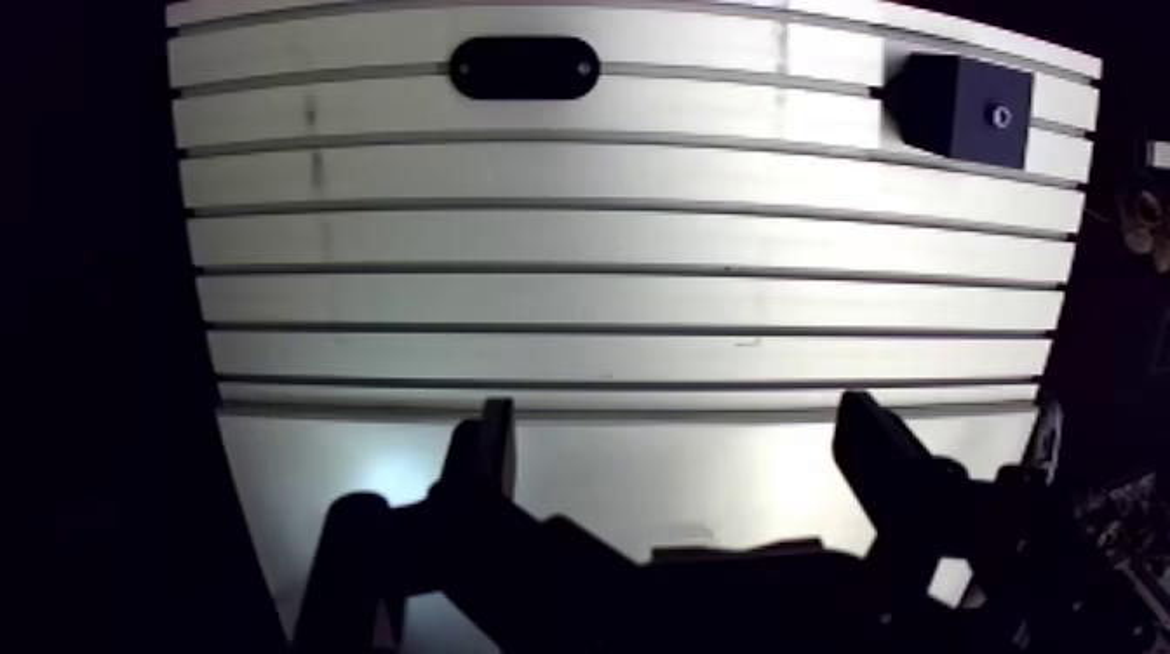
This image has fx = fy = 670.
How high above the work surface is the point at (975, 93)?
Approximately 2.9 inches
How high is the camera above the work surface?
Approximately 19.0 inches
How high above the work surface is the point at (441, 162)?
Approximately 0.0 inches
